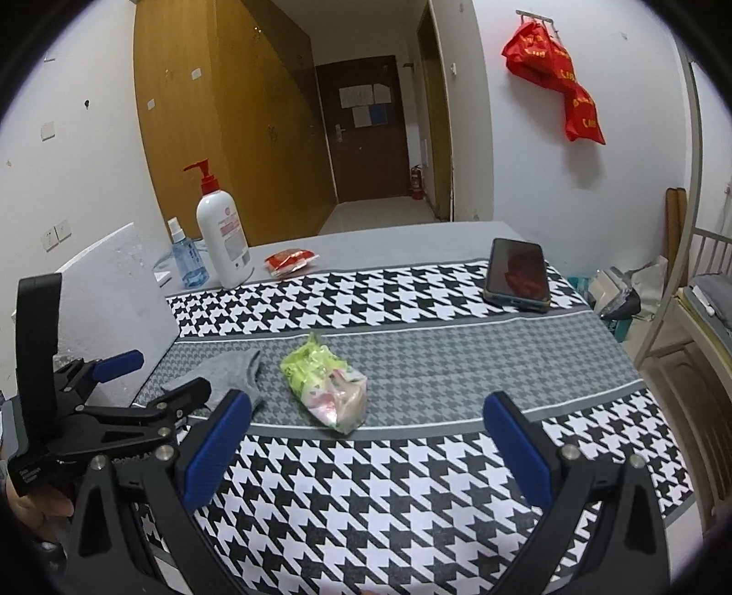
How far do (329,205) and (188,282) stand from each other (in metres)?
3.219

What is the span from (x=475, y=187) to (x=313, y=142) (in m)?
2.174

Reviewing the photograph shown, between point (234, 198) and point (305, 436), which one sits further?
point (234, 198)

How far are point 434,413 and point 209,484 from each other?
15.8cm

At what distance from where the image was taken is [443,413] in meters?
0.186

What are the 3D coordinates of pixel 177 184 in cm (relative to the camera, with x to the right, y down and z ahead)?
(-110.1, -73.8, 123.3)

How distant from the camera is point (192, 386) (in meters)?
0.153

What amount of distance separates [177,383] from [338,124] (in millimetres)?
3860

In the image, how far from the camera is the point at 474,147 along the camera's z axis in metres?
1.223

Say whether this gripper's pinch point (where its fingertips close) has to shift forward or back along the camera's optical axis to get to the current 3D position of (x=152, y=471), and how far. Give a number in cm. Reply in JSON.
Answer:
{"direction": "back", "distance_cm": 7.8}

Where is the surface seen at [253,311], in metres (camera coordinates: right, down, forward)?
(-0.143, -0.001, 0.335)

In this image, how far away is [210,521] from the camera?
128mm

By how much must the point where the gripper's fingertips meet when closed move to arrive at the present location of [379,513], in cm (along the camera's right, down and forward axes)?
(0.6, 8.2, 0.5)

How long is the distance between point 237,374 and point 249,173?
1594 millimetres

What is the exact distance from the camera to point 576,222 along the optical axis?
1103 millimetres

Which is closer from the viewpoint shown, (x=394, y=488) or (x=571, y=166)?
(x=394, y=488)

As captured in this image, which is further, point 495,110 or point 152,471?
point 495,110

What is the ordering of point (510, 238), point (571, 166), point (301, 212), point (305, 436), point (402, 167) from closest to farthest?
1. point (305, 436)
2. point (510, 238)
3. point (571, 166)
4. point (301, 212)
5. point (402, 167)

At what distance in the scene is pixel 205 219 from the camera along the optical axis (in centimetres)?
32.9

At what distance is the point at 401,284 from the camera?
0.333 meters

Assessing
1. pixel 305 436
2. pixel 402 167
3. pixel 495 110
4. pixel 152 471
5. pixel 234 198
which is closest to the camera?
pixel 152 471

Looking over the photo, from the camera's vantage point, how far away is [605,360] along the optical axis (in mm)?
185

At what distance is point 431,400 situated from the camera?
0.648ft

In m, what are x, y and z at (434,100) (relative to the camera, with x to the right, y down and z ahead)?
(0.629, -1.941, 1.993)

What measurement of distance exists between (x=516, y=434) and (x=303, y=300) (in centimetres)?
29.6

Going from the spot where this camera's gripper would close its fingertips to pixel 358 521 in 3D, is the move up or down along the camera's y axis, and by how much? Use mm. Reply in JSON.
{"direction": "down", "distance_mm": 86}

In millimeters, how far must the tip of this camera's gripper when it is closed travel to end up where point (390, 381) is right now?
93
